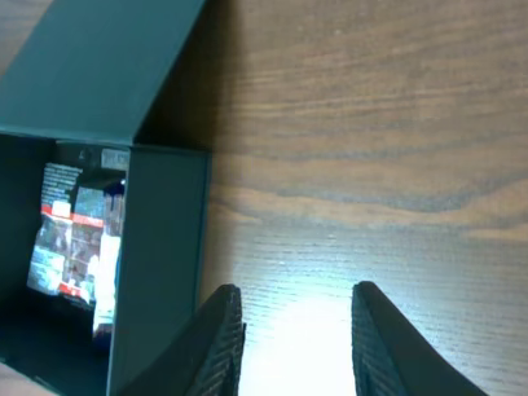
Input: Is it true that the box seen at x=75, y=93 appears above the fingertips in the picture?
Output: yes
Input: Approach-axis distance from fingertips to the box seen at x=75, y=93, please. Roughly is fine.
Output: approx. 23 centimeters
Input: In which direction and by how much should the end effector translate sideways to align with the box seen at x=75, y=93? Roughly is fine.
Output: 16 centimeters to the left
